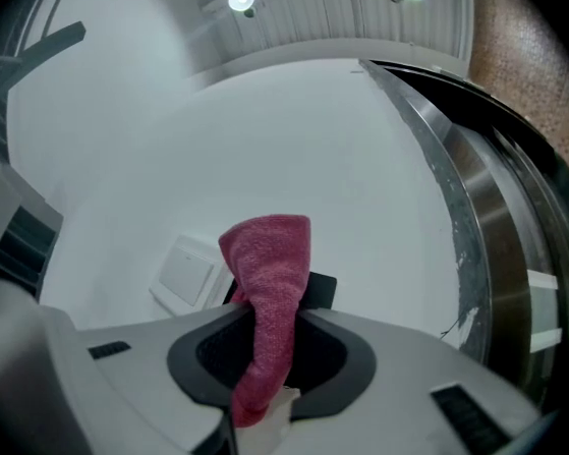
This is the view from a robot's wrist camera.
(1) From the camera's point of view, which is nearer: the point at 177,193 or the small black plate at pixel 321,291?
a: the small black plate at pixel 321,291
b: the point at 177,193
Solution: a: the small black plate at pixel 321,291
(2) If you stretched a string from the small black plate at pixel 321,291 straight to the point at 288,237, how long would it be?
a: 47 mm
b: 13 mm
c: 93 mm
d: 24 mm
Solution: a: 47 mm
(3) which is deeper the point at 246,282 or the point at 224,143
a: the point at 224,143
b: the point at 246,282
Solution: a: the point at 224,143
(4) Now find how far the point at 370,228 is from the point at 224,143.
a: 289 mm
b: 202 mm
c: 414 mm
Solution: a: 289 mm
(5) Depth estimate for the point at 370,228, please.
a: 233 mm
b: 124 mm
c: 66 mm
Solution: b: 124 mm
